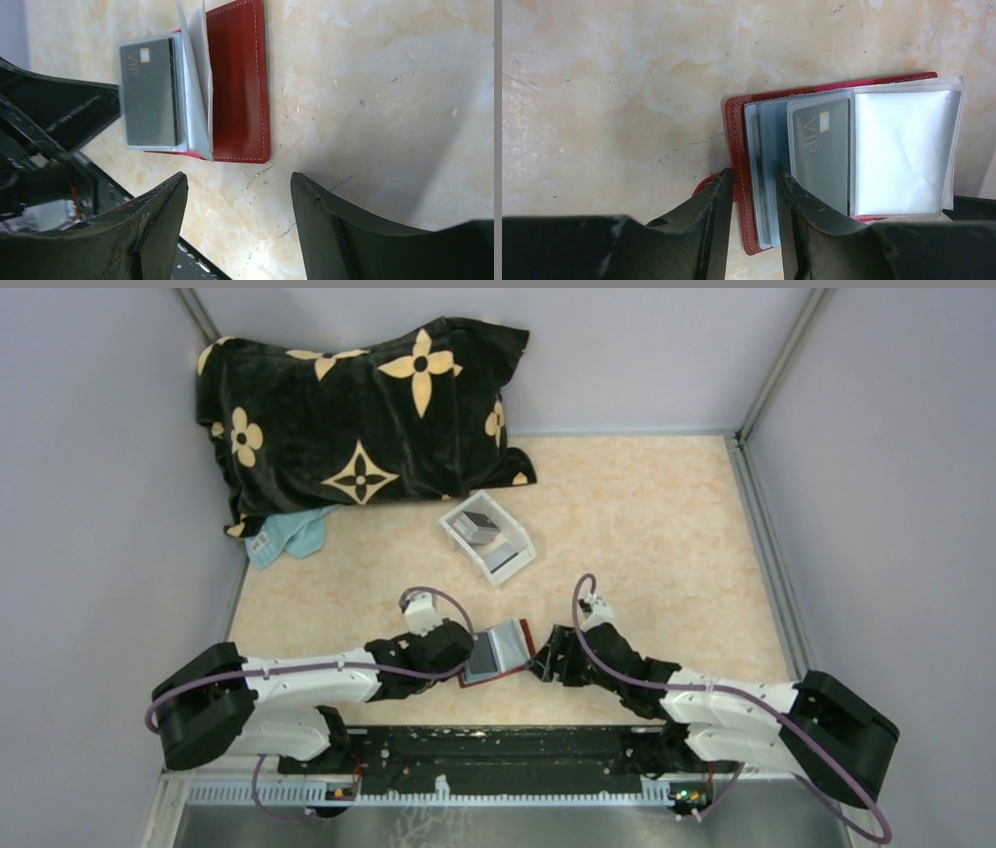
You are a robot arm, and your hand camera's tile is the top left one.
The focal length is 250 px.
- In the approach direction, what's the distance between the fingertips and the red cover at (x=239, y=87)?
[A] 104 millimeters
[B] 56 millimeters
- B
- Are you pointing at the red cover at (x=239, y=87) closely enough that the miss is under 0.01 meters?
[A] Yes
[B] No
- B
